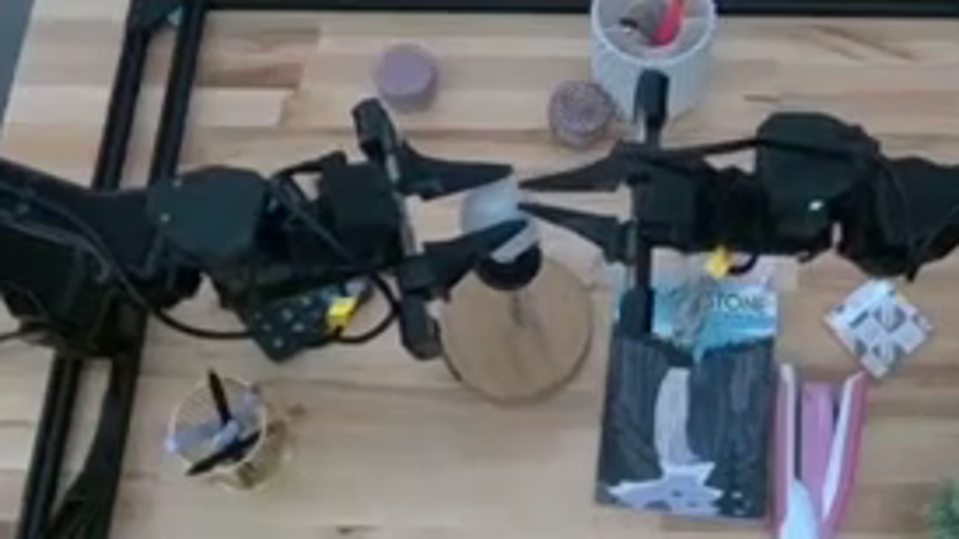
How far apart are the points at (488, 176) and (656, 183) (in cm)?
14.1
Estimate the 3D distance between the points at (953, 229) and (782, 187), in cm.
13.9
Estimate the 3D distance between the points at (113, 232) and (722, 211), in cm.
40.8
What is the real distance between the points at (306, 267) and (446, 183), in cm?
11.2
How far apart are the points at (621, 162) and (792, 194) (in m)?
0.12
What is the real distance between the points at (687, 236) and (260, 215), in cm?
26.4
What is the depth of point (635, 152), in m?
0.76
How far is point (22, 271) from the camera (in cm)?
88.0
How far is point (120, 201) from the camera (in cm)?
75.5
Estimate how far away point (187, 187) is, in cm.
68.6
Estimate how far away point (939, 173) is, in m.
0.74
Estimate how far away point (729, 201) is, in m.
0.74
